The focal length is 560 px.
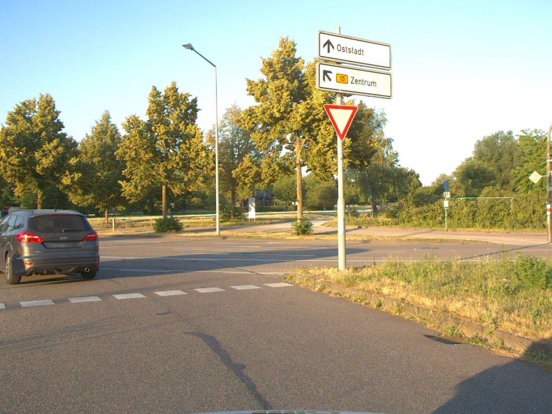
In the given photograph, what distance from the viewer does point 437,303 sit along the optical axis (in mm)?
7759

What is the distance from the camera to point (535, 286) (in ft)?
28.2

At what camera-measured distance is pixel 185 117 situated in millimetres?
38075

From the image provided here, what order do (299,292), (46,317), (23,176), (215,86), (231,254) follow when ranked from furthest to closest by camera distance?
(23,176) → (215,86) → (231,254) → (299,292) → (46,317)

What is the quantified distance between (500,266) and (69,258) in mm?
8005

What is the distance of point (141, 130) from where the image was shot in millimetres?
33367

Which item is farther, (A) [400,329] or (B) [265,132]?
(B) [265,132]

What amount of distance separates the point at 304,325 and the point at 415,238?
20050 millimetres

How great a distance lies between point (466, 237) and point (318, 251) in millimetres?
9044

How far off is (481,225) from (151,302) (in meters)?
28.4

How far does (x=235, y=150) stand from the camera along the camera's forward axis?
41.7 metres

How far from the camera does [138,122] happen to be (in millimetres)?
33666

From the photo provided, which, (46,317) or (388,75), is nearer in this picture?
(46,317)

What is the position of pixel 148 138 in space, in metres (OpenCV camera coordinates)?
(-7.94, -4.08, 34.56)

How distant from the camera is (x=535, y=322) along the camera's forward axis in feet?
21.1

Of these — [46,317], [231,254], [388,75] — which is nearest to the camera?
[46,317]

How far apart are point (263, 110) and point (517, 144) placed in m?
17.3

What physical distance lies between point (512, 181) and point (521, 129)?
3363 mm

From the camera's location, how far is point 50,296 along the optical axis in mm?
9846

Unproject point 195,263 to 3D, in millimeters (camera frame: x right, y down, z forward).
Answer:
(-2366, 1577, 16422)

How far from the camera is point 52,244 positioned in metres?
10.7

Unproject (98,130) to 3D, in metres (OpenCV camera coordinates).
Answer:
(-15.03, -6.19, 46.96)

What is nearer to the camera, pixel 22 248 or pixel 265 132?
pixel 22 248
